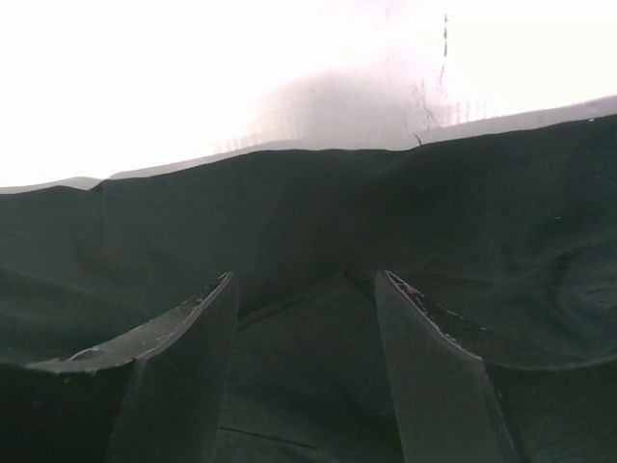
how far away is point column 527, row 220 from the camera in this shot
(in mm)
about 153 millimetres
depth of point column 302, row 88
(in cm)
about 16.2 centimetres
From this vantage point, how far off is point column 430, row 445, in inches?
about 3.4 inches
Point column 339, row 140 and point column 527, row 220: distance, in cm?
about 8.5 centimetres
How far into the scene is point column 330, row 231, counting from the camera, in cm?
about 17.6 centimetres
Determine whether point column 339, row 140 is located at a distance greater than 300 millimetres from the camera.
no
